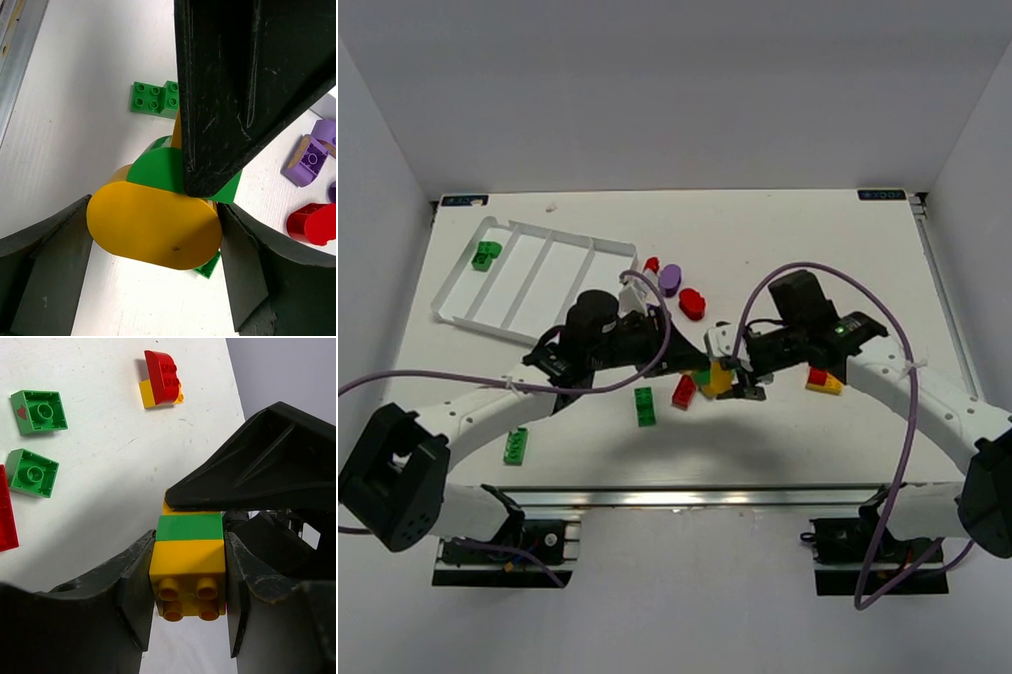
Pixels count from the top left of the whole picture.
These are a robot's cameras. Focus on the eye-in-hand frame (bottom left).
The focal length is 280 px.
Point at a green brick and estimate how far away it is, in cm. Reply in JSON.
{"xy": [188, 527], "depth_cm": 13.3}
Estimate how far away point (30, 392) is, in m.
0.220
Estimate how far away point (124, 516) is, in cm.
33.3
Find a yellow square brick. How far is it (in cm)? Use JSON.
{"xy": [188, 561], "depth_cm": 11.6}
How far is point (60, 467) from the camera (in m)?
0.265
